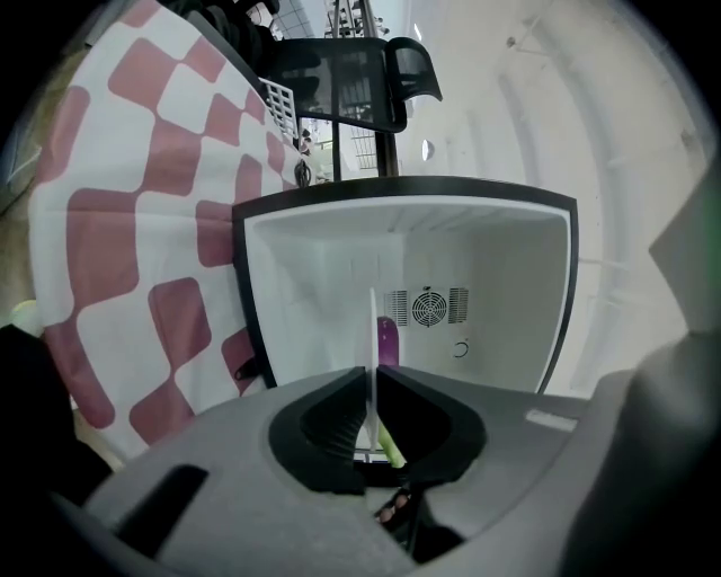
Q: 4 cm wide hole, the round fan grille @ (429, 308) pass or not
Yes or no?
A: no
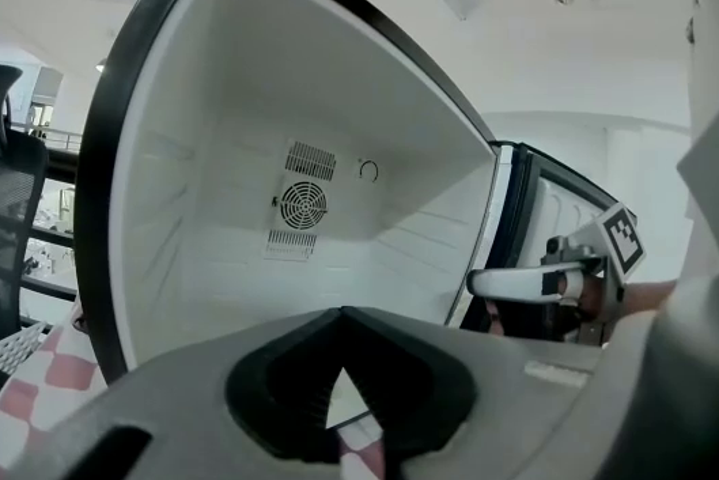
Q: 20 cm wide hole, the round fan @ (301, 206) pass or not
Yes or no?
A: yes
